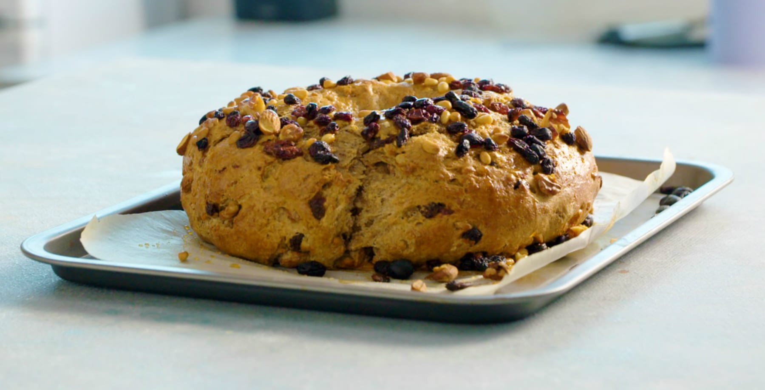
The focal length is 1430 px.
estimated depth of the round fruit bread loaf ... 87.2 centimetres
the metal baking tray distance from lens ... 79.0 centimetres
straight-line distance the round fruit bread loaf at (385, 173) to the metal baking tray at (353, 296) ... 10.8 centimetres
